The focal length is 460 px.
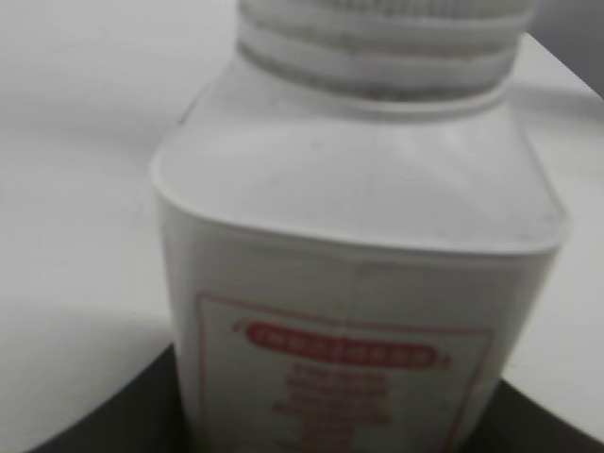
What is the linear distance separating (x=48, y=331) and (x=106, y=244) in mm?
42

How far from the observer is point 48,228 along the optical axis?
0.614 feet

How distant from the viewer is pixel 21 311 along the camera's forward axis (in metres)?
0.159

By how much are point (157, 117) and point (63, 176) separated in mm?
70

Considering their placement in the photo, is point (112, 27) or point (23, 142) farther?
point (112, 27)

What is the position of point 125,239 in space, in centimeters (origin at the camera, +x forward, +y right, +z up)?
(19.1, -7.4, -1.1)

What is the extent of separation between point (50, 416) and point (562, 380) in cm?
16.4

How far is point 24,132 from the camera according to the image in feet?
0.760

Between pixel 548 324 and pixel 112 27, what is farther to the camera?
pixel 112 27

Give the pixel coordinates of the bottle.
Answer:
[359, 274]

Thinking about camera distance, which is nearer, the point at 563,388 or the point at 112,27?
the point at 563,388

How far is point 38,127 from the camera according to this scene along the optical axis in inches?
9.28

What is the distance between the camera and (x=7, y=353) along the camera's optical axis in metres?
0.148

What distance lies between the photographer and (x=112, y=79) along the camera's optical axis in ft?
0.939

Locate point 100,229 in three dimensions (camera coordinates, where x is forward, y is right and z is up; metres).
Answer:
(0.192, -0.084, -0.007)

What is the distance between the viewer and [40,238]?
7.21 inches

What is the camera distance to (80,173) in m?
0.216

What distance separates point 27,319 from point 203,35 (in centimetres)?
27.9
